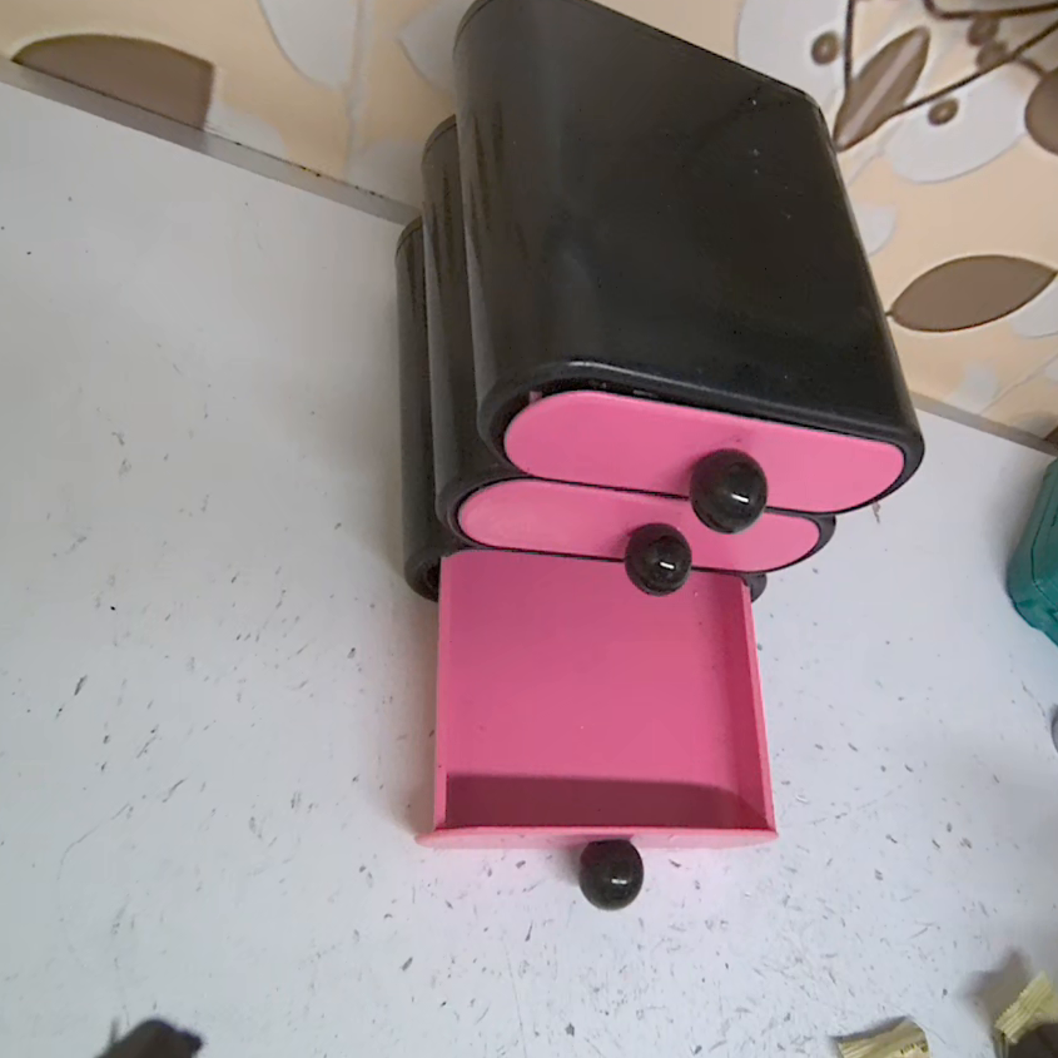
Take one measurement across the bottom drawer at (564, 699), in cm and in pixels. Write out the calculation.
True size ≈ 16.7 cm
Opposite edges: (437, 696), (760, 704)
Apparent size = sqrt((760 - 437)^2 + (704 - 696)^2) = 323 px
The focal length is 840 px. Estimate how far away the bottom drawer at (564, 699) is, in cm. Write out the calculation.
Depth = focal length * true size / apparent size = 840 * 16.7 / 323 = 43.4 cm
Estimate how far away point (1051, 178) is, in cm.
54.7
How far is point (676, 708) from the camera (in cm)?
44.5
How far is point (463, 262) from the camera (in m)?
0.356
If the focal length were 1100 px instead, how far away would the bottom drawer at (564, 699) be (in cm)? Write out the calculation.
Depth = focal length * true size / apparent size = 1100 * 16.7 / 323 = 56.9 cm
